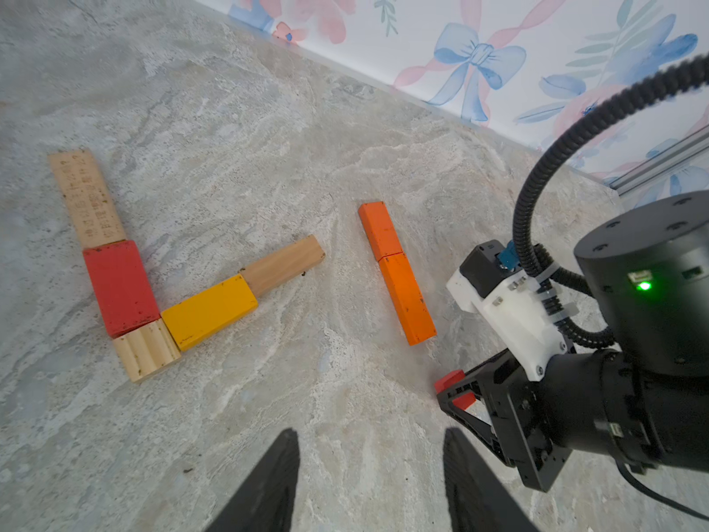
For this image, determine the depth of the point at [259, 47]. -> That's 14.5 in.
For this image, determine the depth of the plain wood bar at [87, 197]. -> That's 9.0 in.
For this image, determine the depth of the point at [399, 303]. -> That's 11.8 in.
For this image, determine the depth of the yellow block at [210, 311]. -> That's 9.1 in.
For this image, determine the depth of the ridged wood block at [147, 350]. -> That's 8.2 in.
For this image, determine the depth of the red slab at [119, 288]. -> That's 8.5 in.
